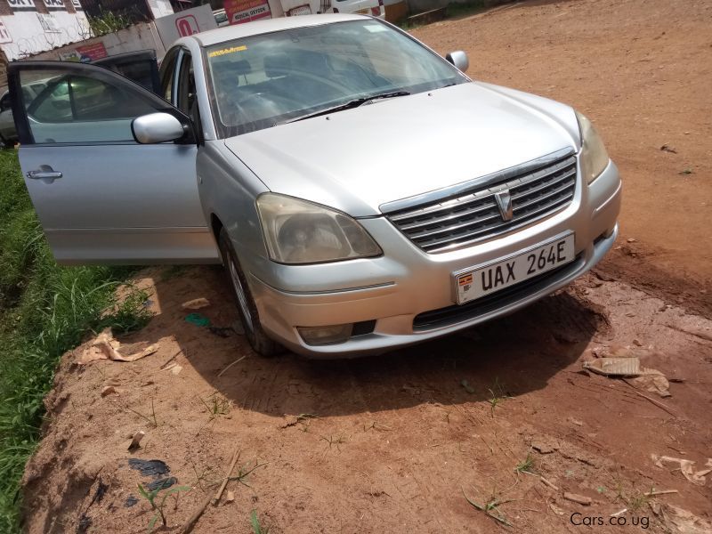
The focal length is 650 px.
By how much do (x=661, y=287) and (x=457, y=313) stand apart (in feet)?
4.95

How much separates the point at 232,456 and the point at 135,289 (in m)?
2.65

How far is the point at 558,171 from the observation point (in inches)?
113

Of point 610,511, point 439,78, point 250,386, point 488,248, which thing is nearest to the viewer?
point 610,511

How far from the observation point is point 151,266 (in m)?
5.44

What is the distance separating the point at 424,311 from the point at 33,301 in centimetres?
466

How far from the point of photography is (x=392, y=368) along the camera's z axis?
3146 mm

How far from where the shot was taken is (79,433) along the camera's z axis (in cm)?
335

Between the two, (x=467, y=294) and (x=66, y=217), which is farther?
(x=66, y=217)

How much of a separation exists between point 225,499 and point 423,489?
0.75 m

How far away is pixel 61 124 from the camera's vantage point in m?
4.25

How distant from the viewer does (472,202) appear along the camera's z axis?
262 centimetres

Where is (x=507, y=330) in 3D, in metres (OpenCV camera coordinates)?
(0.80, 0.33, 3.42)

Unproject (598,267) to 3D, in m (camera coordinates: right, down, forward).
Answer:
(1.48, 0.00, 3.97)

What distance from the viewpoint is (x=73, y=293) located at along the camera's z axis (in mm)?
5035

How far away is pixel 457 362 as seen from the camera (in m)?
3.17

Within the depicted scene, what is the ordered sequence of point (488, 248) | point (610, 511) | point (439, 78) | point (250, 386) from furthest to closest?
point (439, 78), point (250, 386), point (488, 248), point (610, 511)

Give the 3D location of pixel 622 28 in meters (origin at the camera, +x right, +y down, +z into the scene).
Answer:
(4.28, -3.82, 10.45)

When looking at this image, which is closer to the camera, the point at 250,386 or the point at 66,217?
the point at 250,386

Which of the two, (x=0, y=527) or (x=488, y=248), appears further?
(x=0, y=527)

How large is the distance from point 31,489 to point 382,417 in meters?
2.17

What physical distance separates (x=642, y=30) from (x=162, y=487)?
10.0m

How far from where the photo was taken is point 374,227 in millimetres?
2541
